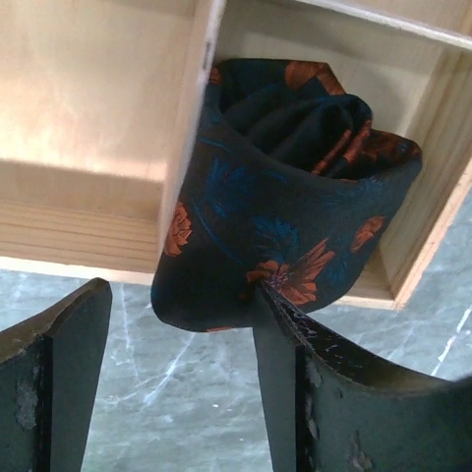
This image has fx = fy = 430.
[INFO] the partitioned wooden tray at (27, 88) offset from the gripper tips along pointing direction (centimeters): 7.8
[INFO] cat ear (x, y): no cat ear visible
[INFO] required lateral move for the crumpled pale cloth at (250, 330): no crumpled pale cloth in this image
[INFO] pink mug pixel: not visible
